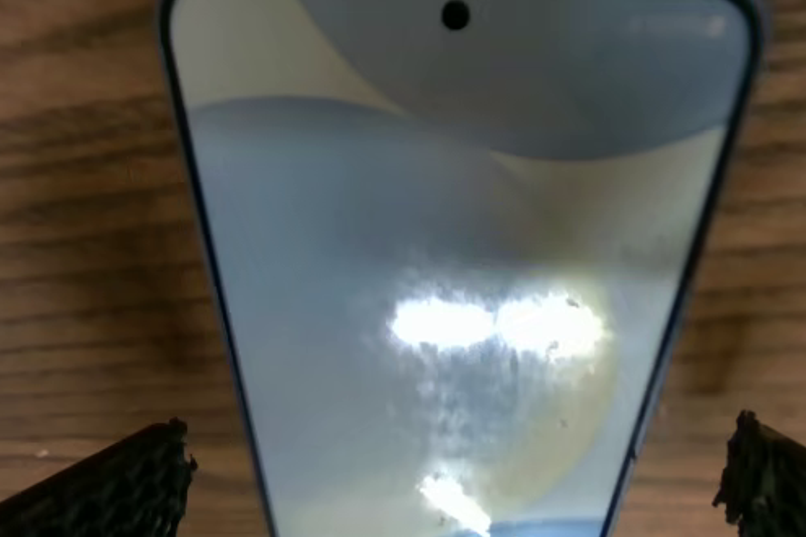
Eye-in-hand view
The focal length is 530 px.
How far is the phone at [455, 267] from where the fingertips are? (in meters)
0.037

